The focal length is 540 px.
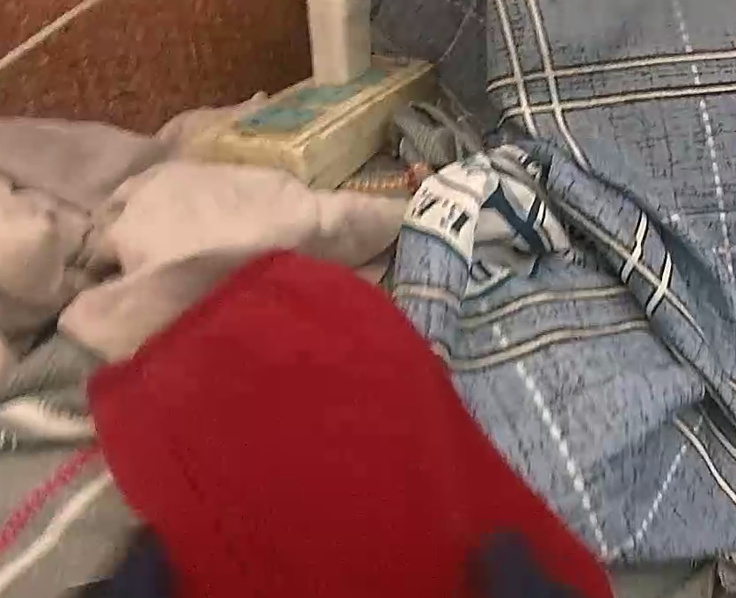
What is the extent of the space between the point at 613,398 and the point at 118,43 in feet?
0.894

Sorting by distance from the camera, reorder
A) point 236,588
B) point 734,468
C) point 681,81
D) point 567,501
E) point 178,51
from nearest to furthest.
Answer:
point 236,588 < point 567,501 < point 734,468 < point 681,81 < point 178,51

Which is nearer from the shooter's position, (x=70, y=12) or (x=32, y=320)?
(x=32, y=320)

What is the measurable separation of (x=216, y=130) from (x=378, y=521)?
0.185 meters

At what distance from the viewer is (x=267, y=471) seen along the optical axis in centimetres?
10.5

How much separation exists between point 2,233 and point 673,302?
0.214 meters

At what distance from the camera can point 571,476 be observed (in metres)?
0.135

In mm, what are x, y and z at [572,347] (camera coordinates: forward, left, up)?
(158, -63, -13)

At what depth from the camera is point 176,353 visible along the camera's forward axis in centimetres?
11.7

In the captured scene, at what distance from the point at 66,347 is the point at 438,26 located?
24.4 cm

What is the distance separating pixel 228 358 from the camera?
0.383ft

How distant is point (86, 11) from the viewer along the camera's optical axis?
216 mm

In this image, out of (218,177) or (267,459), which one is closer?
(267,459)

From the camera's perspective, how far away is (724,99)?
17.7 centimetres

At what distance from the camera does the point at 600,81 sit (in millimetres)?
206

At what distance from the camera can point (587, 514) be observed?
0.430 feet

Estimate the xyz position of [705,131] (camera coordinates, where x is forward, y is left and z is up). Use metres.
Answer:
(0.184, -0.138, 0.074)

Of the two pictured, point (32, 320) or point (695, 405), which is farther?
point (695, 405)

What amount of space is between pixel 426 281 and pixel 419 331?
21 millimetres

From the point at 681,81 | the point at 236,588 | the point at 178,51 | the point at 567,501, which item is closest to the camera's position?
the point at 236,588

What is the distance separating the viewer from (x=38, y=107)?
216 millimetres

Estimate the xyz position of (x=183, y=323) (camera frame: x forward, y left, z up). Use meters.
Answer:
(0.123, 0.044, -0.005)

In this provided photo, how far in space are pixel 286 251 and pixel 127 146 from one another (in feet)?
0.489
